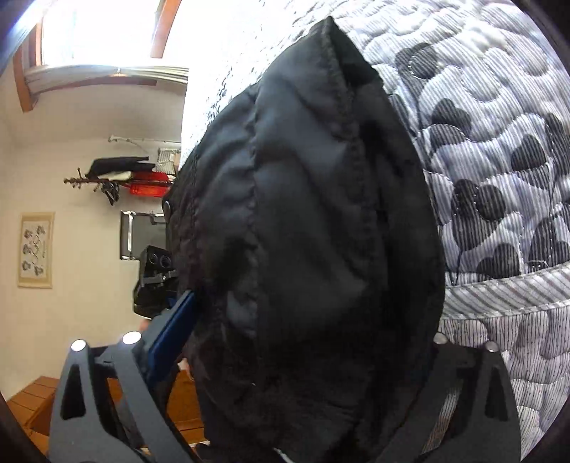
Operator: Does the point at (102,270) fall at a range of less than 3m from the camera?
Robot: Yes.
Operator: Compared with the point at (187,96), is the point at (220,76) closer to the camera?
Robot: Yes.
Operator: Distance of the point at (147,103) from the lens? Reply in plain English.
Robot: About 1.79m from the camera.
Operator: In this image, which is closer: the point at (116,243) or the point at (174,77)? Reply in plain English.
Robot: The point at (174,77) is nearer.
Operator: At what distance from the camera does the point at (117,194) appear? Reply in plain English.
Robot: Looks like 1.86m.
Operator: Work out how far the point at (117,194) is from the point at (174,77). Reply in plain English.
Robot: ~1.38m
